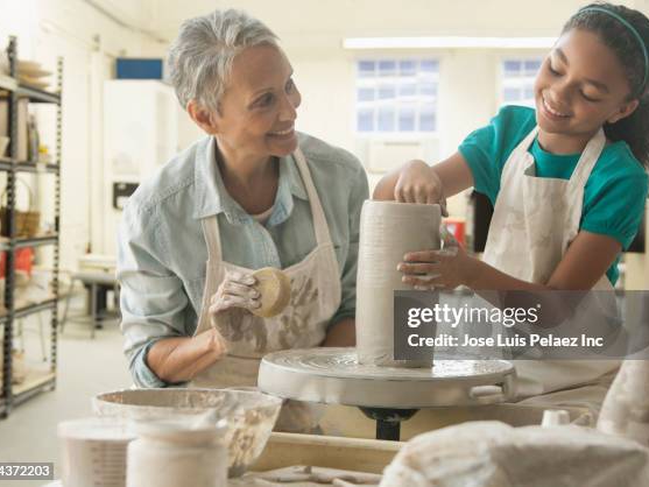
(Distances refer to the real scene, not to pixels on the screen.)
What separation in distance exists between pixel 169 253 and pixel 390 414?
71cm

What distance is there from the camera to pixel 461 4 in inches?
366

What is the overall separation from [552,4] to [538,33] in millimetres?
384

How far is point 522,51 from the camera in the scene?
31.1 feet

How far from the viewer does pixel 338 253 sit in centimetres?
200

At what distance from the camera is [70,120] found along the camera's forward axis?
8556 mm

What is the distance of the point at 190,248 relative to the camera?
1.87 m

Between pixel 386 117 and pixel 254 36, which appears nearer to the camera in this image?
pixel 254 36

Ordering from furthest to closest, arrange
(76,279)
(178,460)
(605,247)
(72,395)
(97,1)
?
1. (97,1)
2. (76,279)
3. (72,395)
4. (605,247)
5. (178,460)

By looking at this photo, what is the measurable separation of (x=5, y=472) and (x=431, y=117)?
7171 mm

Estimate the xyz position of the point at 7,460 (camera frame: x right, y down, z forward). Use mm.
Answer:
(-1384, 949, 3647)

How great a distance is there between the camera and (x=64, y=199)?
27.7 feet

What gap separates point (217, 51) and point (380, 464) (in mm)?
1038

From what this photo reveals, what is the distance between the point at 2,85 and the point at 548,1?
6.66 metres

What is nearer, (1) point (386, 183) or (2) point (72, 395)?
(1) point (386, 183)

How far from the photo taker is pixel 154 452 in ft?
2.76

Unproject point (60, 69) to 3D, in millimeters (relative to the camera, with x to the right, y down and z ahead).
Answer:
(-1710, -1126, 5398)

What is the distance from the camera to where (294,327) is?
1910 mm

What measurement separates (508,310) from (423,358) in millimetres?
352

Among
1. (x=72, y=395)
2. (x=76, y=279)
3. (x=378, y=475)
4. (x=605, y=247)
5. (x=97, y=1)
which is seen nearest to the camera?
(x=378, y=475)

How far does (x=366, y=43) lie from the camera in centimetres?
903

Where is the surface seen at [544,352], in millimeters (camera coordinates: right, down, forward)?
(468, 231, 1768)

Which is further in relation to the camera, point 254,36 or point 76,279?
point 76,279
